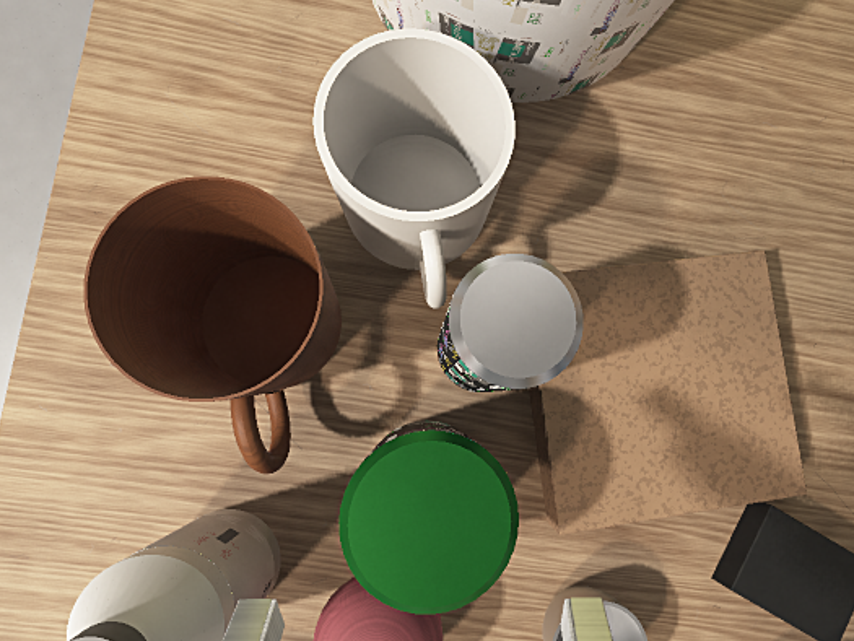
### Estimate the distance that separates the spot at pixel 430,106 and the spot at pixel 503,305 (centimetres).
16 cm

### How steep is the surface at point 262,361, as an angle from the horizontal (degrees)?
0°

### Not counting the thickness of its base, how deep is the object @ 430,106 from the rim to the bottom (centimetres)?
9 cm

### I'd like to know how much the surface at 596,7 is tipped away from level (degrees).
86°

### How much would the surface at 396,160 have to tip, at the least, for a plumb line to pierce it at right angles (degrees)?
0°

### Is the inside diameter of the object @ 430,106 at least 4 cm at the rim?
yes

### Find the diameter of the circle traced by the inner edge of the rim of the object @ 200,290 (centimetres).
9 cm

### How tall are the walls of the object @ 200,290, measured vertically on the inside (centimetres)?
10 cm

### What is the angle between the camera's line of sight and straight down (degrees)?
8°

